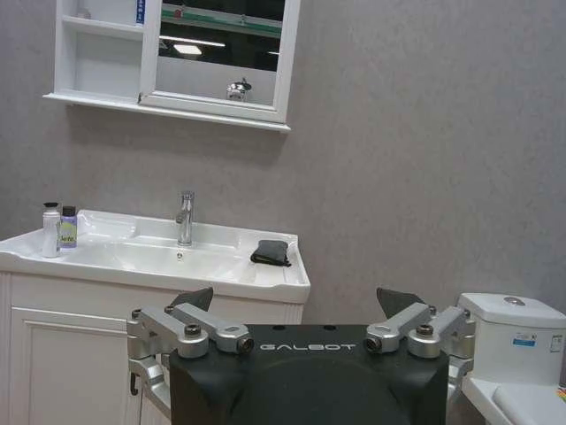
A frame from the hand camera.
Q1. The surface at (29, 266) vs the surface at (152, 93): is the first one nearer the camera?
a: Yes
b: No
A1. a

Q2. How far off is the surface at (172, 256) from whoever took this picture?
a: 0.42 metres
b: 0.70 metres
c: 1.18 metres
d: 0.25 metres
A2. c

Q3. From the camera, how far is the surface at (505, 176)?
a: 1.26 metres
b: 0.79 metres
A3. a

